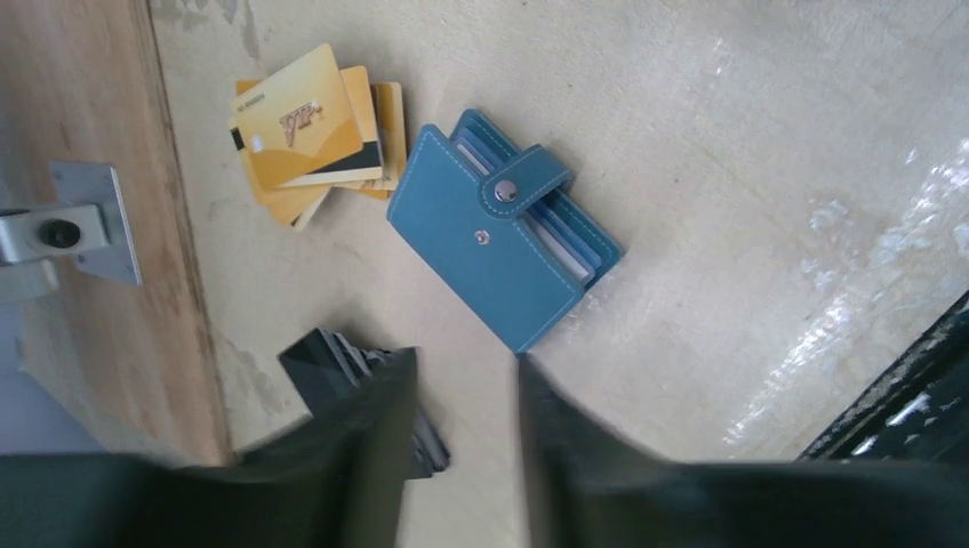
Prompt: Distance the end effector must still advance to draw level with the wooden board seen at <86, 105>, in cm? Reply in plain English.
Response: For the fingertips to be even with the wooden board seen at <86, 105>, the arm must advance 26.8 cm.

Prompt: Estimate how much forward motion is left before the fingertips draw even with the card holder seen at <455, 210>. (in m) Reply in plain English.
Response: Ignoring sideways offset, the card holder seen at <455, 210> is ahead of the fingertips along the approach axis by 0.096 m.

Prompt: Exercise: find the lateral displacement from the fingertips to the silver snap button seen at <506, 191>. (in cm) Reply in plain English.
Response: The horizontal offset in the image from the tool tip to the silver snap button seen at <506, 191> is 1.4 cm right.

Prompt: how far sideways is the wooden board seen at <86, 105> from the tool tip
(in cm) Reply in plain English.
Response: For the fingers to line up with the wooden board seen at <86, 105>, the hand should shift 30.3 cm left.

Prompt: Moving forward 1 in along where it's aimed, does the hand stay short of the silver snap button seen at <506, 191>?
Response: Yes

